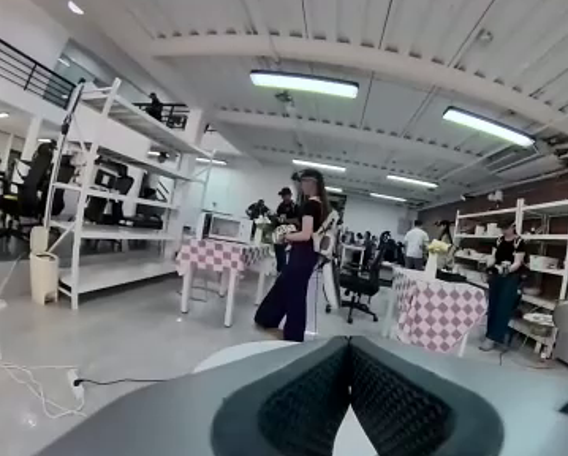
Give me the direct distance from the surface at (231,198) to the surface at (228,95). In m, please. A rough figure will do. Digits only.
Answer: 2.2
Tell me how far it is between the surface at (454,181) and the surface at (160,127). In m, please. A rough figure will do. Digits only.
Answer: 5.1
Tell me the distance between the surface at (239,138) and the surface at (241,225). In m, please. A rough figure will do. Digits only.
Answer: 3.2
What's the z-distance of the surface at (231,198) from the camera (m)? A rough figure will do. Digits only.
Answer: 5.3
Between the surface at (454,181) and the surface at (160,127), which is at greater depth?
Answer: surface at (454,181)
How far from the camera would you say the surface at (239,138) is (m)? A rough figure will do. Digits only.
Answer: 5.1
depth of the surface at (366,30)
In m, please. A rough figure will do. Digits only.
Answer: 1.7
